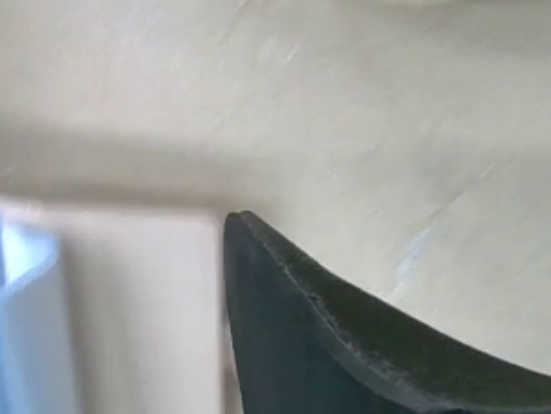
The distance from the camera to the spot at pixel (17, 337) is 25.3 centimeters.
The distance from the camera to the spot at pixel (167, 213) is 28.1 centimeters.
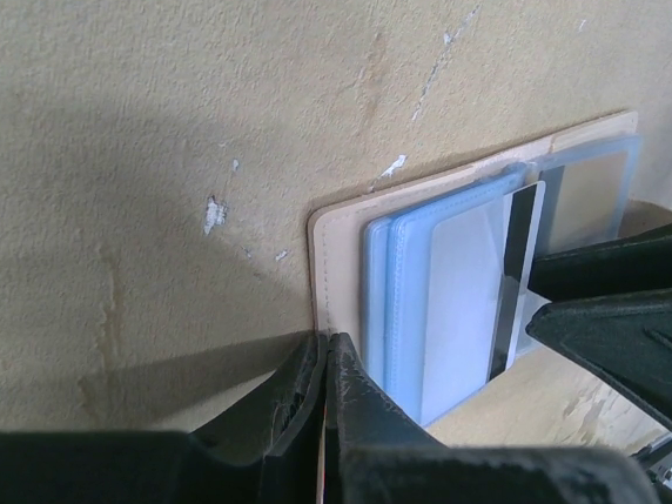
The distance from the camera to the spot at pixel (290, 333) is 14.5 centimeters.
The distance from the camera to the spot at pixel (381, 284) is 15.1 centimeters.
